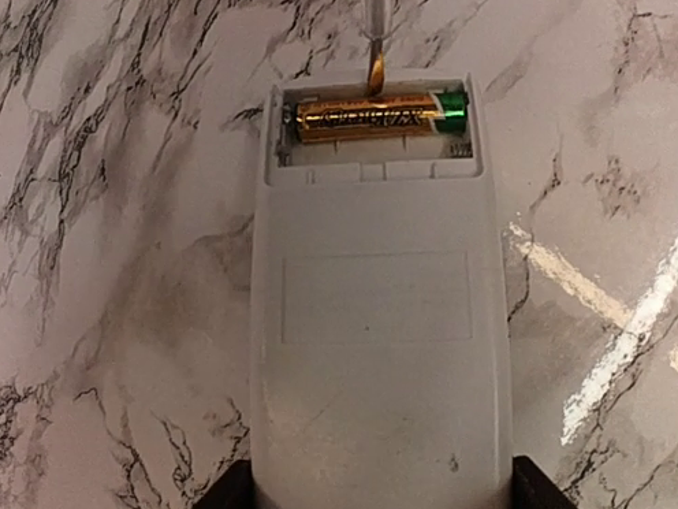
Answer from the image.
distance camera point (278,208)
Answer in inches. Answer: 3.9 inches.
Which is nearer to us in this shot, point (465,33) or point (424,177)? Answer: Point (424,177).
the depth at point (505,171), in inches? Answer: 4.5 inches.
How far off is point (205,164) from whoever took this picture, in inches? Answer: 5.5 inches.
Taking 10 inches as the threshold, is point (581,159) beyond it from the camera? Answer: No.
